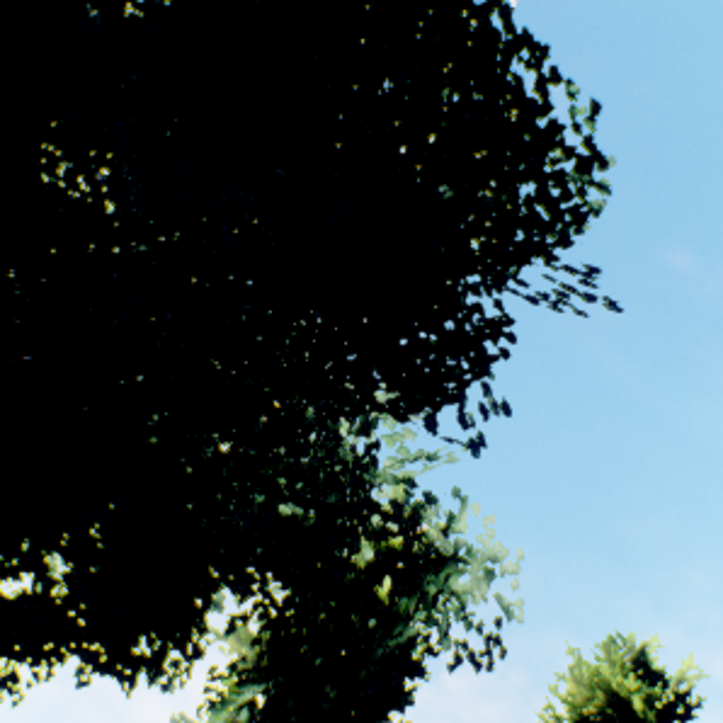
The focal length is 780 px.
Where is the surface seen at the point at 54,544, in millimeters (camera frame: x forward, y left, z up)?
(17681, 6835, -4073)

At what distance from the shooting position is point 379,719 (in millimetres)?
23578

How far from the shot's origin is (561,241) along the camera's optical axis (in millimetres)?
14494

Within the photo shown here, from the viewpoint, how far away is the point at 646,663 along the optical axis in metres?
35.8

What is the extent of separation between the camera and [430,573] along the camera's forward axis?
63.5 feet

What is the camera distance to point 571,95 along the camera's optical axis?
14778mm

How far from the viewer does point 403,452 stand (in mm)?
21499

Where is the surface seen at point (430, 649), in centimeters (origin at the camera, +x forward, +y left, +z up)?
(2175, -201, -792)

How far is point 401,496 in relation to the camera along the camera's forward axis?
93.0 ft

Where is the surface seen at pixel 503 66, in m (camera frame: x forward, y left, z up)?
(15.15, -2.86, 5.86)

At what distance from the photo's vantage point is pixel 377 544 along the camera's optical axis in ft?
82.8

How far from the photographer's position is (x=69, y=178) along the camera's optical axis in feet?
73.9
